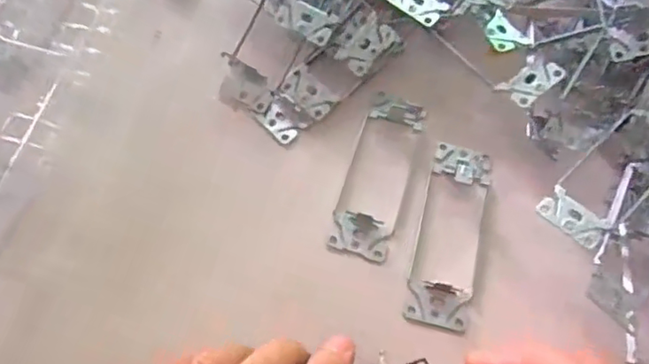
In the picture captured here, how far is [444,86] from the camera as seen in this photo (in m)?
0.35

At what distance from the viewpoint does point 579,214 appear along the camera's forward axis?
0.29 m

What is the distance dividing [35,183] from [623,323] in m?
0.31

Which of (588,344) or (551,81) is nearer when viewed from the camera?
(588,344)

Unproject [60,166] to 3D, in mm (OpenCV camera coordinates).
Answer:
(-149, -9, 324)

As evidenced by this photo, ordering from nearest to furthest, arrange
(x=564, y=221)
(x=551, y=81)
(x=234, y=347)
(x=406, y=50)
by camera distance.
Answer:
1. (x=234, y=347)
2. (x=564, y=221)
3. (x=551, y=81)
4. (x=406, y=50)

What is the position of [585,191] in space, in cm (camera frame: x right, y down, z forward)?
(15.1, 0.6, 32.9)

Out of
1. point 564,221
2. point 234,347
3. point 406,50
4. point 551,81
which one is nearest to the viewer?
point 234,347

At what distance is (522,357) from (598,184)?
0.479 ft

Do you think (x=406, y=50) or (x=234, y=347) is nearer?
(x=234, y=347)

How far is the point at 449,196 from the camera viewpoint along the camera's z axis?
0.32 meters

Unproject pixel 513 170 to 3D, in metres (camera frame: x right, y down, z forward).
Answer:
(0.111, -0.007, 0.334)

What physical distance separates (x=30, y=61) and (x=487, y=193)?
27.2 centimetres

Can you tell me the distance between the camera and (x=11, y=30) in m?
0.32

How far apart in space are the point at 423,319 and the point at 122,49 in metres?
0.25

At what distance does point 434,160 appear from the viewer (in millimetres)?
332

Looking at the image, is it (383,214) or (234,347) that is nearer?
(234,347)

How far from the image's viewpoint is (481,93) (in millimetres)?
351

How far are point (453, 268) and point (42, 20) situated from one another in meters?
0.27

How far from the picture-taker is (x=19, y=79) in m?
0.33

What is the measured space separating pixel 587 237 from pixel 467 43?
0.14m

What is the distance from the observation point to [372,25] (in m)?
0.34

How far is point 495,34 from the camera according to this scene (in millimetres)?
326
